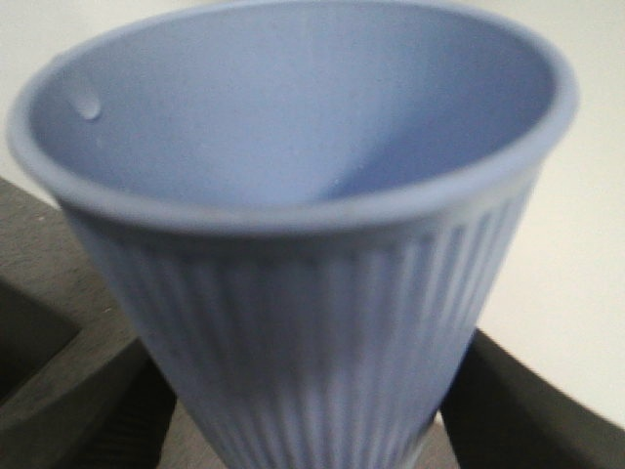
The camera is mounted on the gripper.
[request] The pale ribbed cup near <303, 245> closer than pixel <22, 355>?
[reply] yep
[request] Which one is closer up, pixel <208, 79> or pixel <261, 337>?
[reply] pixel <261, 337>
[request] I'd like the distance from the camera to pixel <440, 288>.
[reply] 61 millimeters
